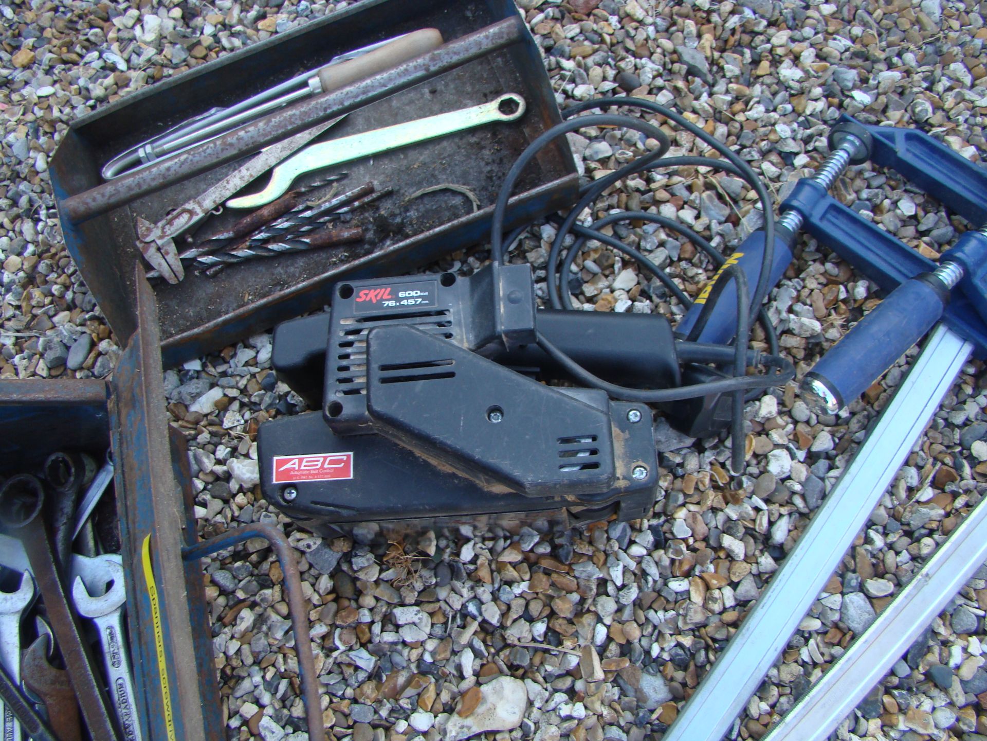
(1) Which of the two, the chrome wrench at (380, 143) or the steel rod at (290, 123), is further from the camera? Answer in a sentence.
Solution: Depth comparison of the chrome wrench at (380, 143) and the steel rod at (290, 123): the farther is the chrome wrench.
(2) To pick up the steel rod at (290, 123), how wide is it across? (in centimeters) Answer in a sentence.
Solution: The width of the steel rod at (290, 123) is 1.7 centimeters.
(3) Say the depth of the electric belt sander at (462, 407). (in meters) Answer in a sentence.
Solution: From the lens, the electric belt sander at (462, 407) is about 0.620 meters away.
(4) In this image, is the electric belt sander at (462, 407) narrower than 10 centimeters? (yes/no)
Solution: no
